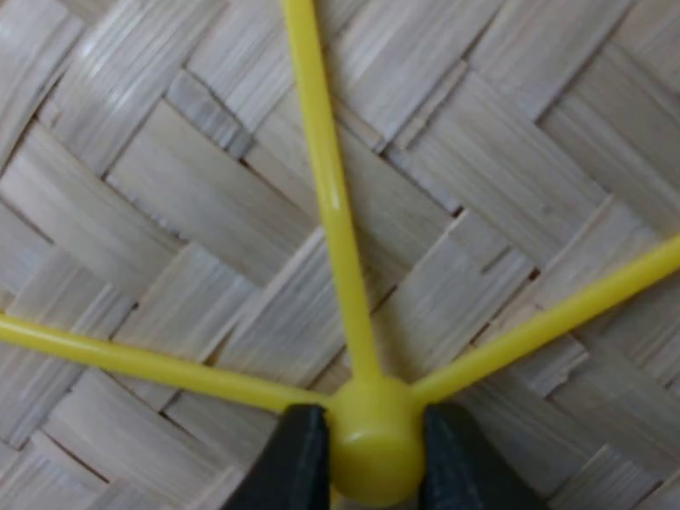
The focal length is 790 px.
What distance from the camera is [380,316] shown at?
0.403ft

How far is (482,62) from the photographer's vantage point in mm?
113

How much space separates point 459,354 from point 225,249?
0.131 feet

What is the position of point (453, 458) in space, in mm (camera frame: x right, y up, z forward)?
(14, -25, 97)

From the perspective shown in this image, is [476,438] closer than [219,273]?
Yes

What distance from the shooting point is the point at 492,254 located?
0.119 meters

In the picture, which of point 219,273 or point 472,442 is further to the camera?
point 219,273

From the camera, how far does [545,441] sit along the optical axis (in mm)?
125

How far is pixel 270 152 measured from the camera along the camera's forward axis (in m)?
0.119

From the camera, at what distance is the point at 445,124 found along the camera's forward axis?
0.114 m

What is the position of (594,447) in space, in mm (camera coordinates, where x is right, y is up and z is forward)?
(40, -30, 125)

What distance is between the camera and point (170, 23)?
11.3 cm

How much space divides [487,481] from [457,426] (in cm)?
1.4

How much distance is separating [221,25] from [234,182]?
0.023 m

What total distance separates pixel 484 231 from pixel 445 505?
42 mm

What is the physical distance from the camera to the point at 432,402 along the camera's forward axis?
119 mm

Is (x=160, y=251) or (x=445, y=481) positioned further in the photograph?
(x=160, y=251)

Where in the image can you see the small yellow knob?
[373, 432]
